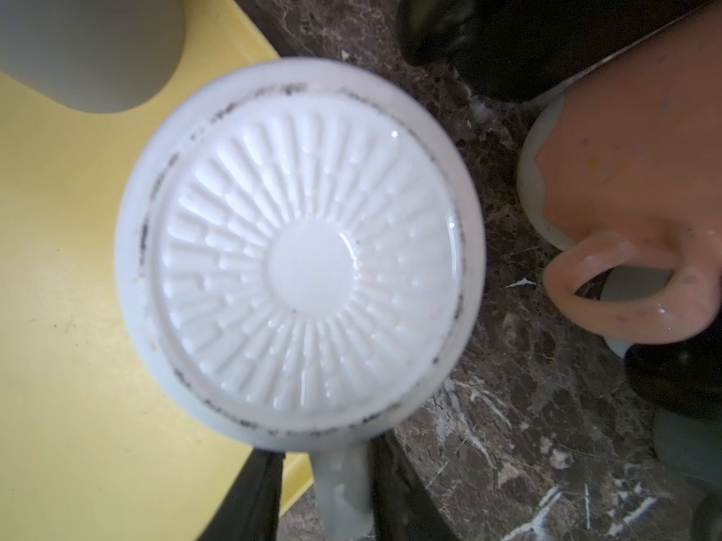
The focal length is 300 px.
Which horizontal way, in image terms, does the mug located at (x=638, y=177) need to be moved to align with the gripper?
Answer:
left
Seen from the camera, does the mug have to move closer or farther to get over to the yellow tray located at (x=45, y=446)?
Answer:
farther
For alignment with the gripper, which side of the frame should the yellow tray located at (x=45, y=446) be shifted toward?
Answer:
right
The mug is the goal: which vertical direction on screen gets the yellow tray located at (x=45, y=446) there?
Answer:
up
